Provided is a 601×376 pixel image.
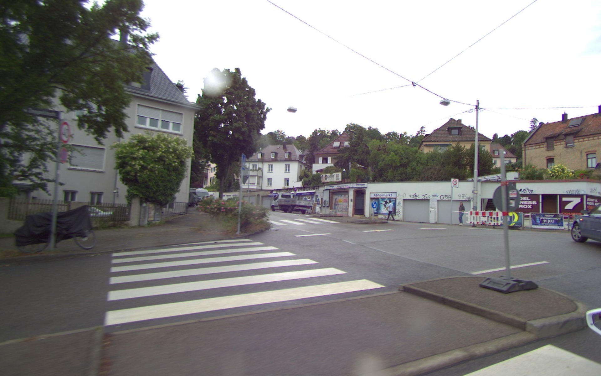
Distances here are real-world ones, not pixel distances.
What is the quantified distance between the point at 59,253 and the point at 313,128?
56.4 m

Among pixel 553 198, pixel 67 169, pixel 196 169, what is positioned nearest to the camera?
pixel 67 169

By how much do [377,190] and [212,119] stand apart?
16891 mm

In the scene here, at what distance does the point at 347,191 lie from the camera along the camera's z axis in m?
32.4

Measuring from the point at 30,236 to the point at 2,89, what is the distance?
446cm

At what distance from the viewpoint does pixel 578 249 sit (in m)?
8.39

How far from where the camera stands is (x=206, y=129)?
29083mm

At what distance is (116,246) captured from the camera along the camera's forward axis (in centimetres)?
887

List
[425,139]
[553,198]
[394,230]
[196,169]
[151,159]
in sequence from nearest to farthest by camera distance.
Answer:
[394,230] → [151,159] → [553,198] → [196,169] → [425,139]

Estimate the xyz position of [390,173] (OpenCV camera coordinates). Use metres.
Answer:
(9.71, -1.76, 34.20)

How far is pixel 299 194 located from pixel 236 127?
50.2ft

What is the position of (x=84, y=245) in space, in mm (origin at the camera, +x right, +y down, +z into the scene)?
(-6013, 1468, 8470)

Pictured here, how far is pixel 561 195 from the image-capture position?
22998 mm

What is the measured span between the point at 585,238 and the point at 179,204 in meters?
21.8

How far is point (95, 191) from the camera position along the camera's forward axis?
66.7 feet

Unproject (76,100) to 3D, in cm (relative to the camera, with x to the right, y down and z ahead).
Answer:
(-827, -316, 1127)

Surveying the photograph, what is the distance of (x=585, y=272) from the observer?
5.89m

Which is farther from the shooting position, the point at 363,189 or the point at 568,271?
the point at 363,189

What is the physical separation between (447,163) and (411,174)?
377cm

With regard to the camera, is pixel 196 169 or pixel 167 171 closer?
pixel 167 171

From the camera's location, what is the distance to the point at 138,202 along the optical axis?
15.9 meters

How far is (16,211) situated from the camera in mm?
11939

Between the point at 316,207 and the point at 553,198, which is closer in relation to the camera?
the point at 553,198
